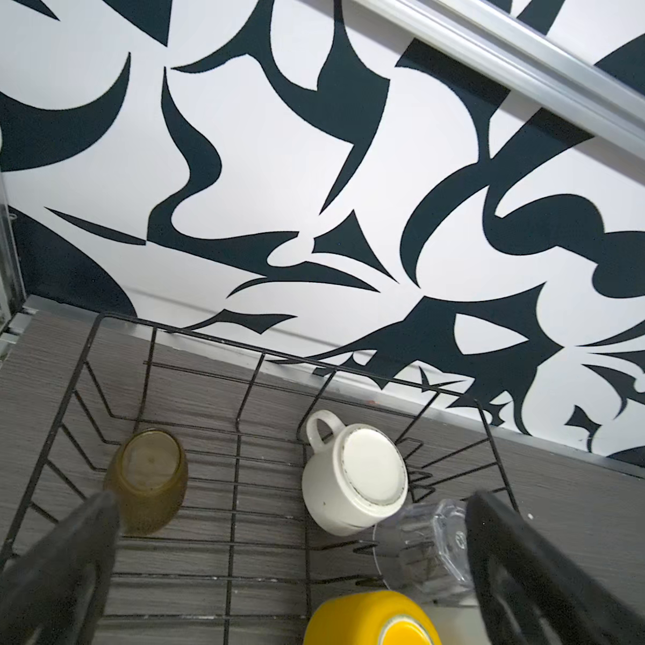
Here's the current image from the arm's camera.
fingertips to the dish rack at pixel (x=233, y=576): 31 centimeters
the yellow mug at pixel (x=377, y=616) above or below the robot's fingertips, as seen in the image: below
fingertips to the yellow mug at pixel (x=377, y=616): 23 centimeters
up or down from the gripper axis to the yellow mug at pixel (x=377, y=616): down
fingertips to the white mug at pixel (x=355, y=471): 27 centimeters
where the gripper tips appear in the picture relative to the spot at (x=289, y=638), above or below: above
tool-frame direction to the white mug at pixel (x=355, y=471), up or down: down
